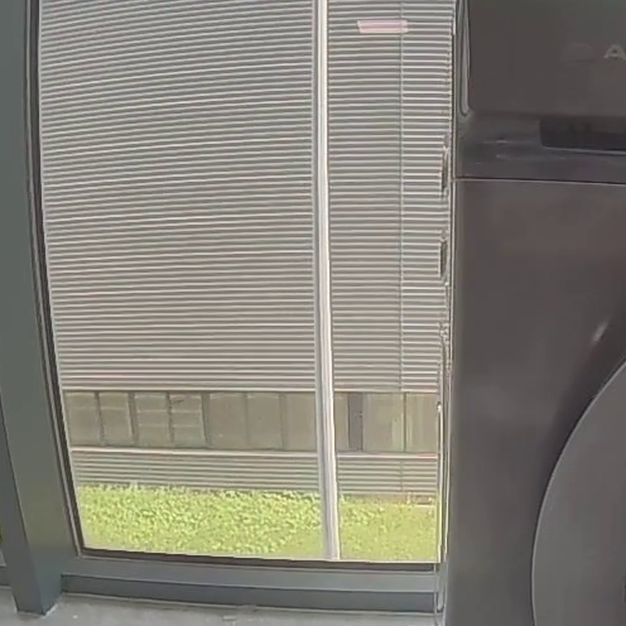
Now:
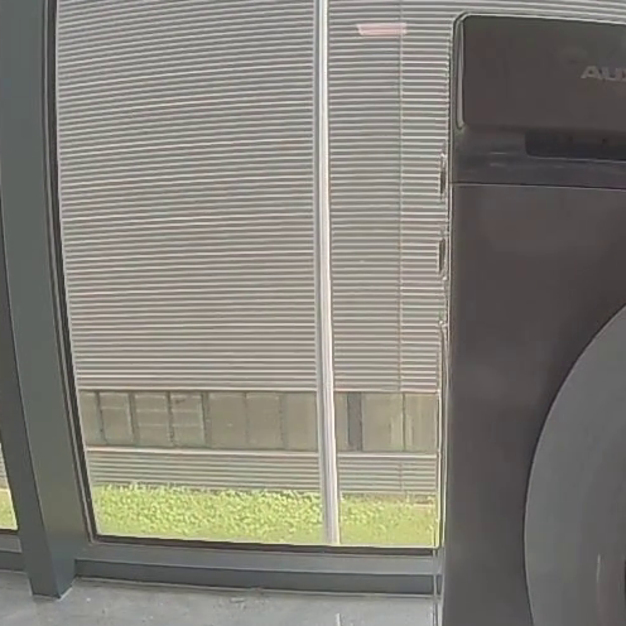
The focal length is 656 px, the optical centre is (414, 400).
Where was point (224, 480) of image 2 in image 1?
[217, 493]
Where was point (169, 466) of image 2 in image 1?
[168, 466]
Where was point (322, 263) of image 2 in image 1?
[321, 262]
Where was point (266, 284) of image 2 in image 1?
[264, 284]
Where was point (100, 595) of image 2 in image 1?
[87, 612]
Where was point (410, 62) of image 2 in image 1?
[412, 59]
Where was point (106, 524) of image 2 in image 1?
[96, 535]
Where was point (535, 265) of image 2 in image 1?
[551, 270]
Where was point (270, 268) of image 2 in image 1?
[267, 268]
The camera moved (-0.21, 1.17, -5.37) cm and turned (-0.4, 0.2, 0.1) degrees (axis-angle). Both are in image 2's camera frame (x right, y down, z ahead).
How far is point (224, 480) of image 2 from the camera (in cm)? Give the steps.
Same point in image 1: (217, 493)
Lens distortion: small
Corrected for the turn = (217, 493) rotated by (0.4, -0.2, -0.1) degrees = (215, 489)
Shift in x = 215 - 224 = -9 px, too small to triangulate
Estimated depth ~ 124.3 cm
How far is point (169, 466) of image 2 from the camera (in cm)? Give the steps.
Same point in image 1: (168, 466)
Lens distortion: too large to triangulate
Estimated depth ~ 123.8 cm
